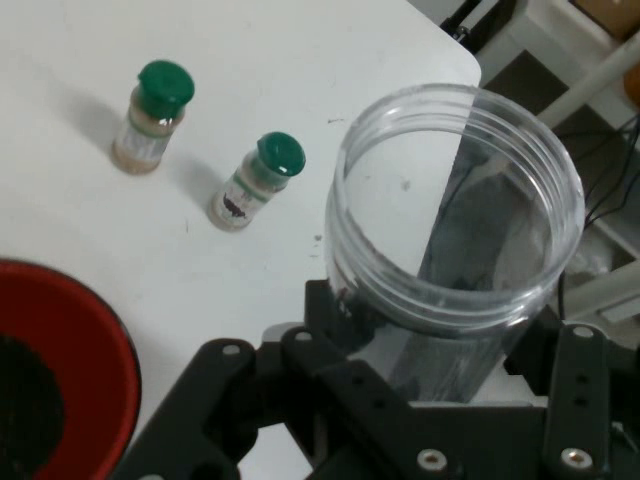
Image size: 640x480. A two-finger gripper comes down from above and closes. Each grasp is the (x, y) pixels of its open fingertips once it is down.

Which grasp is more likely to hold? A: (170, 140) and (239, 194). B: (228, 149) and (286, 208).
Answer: B

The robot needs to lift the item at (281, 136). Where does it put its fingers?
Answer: [[233, 147], [296, 198]]

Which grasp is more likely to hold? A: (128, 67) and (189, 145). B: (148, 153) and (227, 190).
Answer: A

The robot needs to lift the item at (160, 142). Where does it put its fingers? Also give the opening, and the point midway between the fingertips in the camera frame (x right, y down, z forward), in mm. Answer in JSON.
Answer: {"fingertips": [[116, 87], [196, 126]], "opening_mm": 59, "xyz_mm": [-116, -94, 433]}

